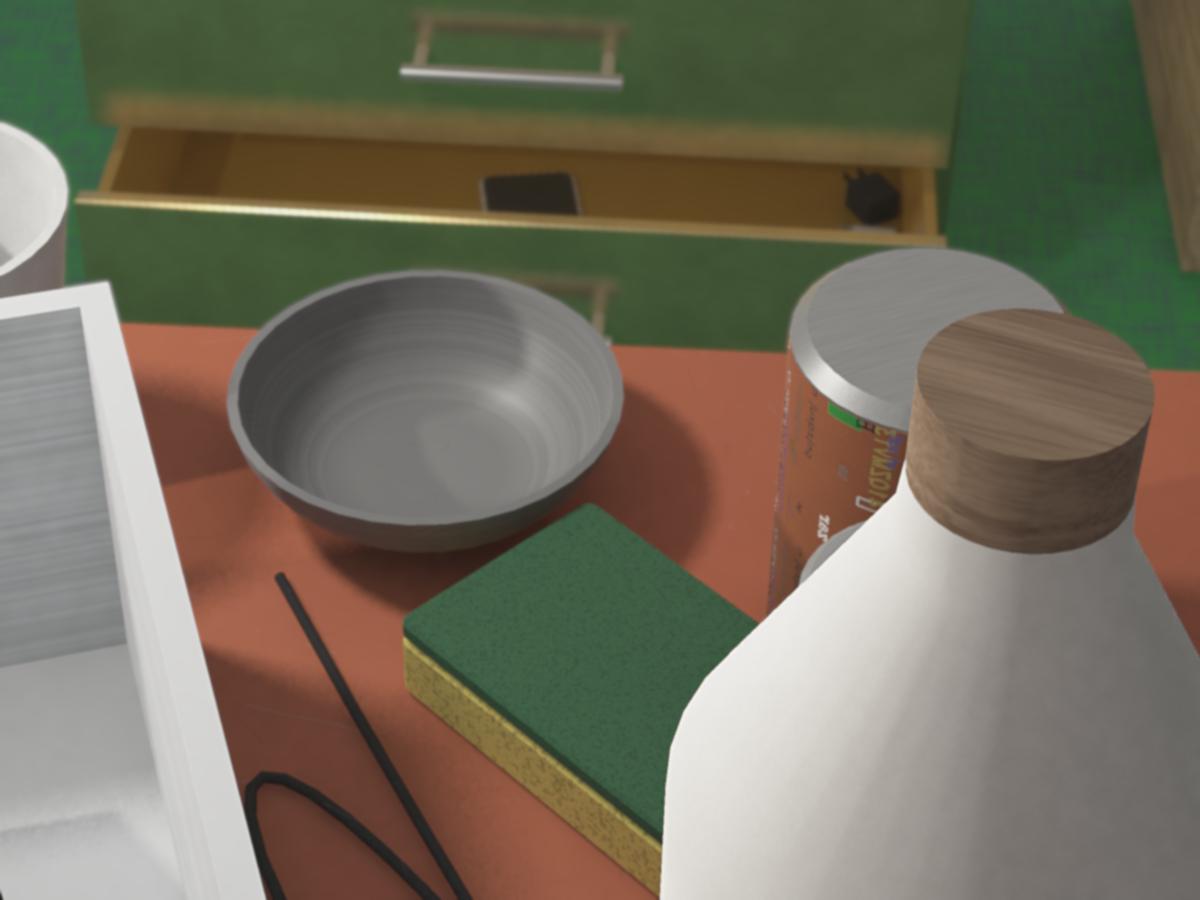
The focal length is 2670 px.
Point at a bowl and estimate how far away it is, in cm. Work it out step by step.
Pixel: (425, 408)
Endpoints: (229, 417), (621, 404)
Size in the image = √((621 - 229)² + (417 - 404)²) = 392 px
Actual size ≈ 11.1 cm
Distance from the camera = focal length · actual size / size in the image = 2670 · 11.1 / 392 = 75.6 cm
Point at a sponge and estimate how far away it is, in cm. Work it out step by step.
Pixel: (577, 672)
Endpoints: (515, 778), (686, 570)
Size in the image = √((686 - 515)² + (778 - 570)²) = 269 px
Actual size ≈ 7.4 cm
Distance from the camera = focal length · actual size / size in the image = 2670 · 7.4 / 269 = 73.4 cm
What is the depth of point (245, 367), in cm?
77.2
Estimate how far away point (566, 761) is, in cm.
67.2
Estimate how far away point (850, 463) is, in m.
0.660
